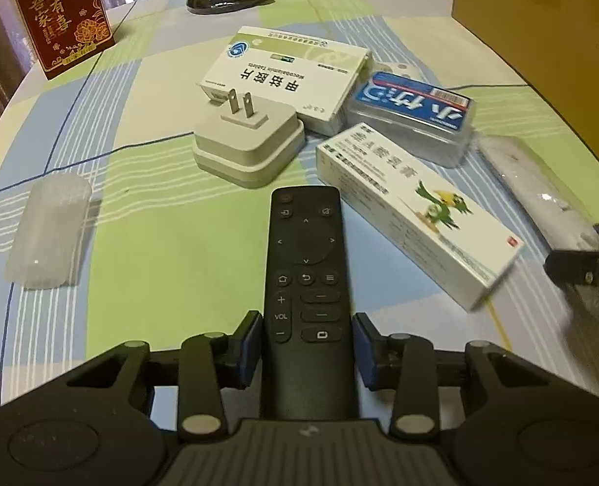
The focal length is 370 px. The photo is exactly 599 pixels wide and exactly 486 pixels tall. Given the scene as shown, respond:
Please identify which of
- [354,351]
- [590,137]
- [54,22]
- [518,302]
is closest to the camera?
[354,351]

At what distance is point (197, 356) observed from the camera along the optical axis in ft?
0.294

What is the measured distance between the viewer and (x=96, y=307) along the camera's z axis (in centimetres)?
18.5

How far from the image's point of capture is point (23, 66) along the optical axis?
1.082 meters

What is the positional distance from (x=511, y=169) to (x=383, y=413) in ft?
0.550

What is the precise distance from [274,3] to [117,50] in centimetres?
21.6

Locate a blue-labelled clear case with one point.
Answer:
(410, 116)

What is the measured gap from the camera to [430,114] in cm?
21.5

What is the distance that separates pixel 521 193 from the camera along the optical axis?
0.193 metres

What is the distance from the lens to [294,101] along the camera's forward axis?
0.239 metres

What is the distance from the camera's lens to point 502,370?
0.083m

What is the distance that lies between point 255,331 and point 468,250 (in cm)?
10.3

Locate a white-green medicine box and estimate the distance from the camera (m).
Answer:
(288,76), 0.245 m

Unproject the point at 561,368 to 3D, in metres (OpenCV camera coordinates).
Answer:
(0.133, 0.066, 0.144)

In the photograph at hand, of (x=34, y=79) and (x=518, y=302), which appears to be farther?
(x=34, y=79)

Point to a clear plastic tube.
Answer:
[51, 233]

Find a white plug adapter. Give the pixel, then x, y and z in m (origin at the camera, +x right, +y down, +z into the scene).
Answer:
(249, 145), at (-0.030, -0.058, 0.212)

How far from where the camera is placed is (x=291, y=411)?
0.127 m

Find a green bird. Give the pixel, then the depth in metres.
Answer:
(437, 214), 0.173 metres

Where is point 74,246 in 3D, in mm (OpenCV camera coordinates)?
(-147, 3, 206)

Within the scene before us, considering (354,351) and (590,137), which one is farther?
(590,137)

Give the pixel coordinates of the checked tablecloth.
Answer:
(161, 223)

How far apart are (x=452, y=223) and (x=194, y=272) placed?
138mm
